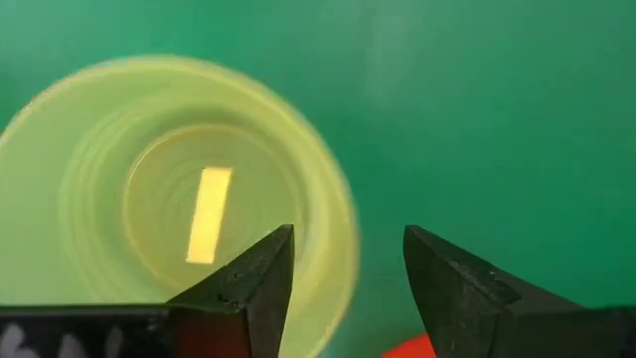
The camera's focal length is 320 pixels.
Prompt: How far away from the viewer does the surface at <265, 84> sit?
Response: Somewhere near 13.9cm.

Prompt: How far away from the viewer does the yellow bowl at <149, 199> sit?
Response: Somewhere near 14.5cm.

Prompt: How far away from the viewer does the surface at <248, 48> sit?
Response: Somewhere near 13.7cm.

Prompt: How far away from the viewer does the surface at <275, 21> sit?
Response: Somewhere near 13.5cm.

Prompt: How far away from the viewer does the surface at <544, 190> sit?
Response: Somewhere near 15.3cm.

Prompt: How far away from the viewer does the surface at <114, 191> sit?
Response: Somewhere near 14.3cm.

